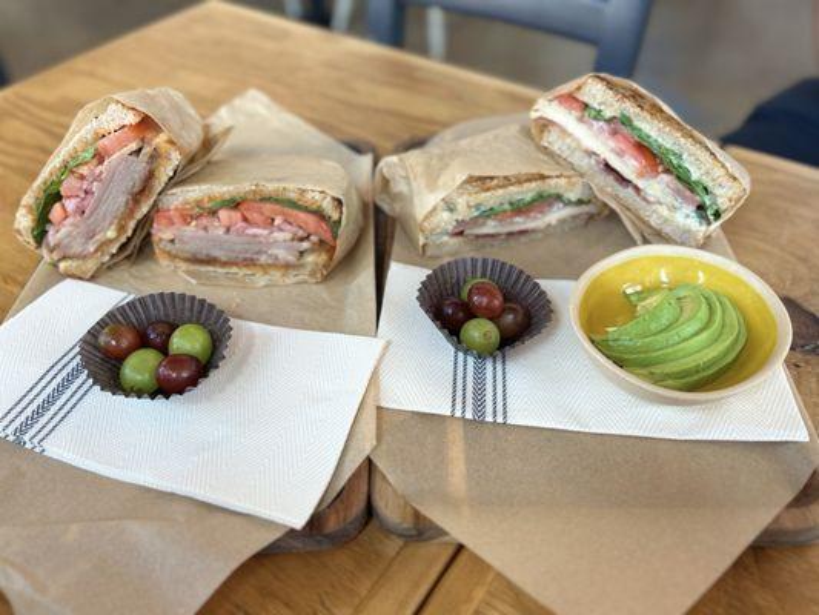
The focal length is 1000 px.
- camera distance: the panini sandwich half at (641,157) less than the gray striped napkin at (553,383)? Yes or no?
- No.
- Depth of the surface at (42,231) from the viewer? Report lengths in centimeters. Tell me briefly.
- The depth of the surface at (42,231) is 53 centimeters.
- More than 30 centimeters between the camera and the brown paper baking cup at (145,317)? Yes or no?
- Yes.
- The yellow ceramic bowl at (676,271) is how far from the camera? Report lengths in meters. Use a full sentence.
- The camera is separated from the yellow ceramic bowl at (676,271) by 0.51 meters.
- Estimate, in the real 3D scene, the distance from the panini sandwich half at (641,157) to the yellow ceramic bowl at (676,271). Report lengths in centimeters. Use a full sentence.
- The panini sandwich half at (641,157) and the yellow ceramic bowl at (676,271) sit about 9 centimeters from each other.
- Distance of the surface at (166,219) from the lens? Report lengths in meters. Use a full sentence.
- From the viewpoint of this photo, the surface at (166,219) is 0.54 meters away.
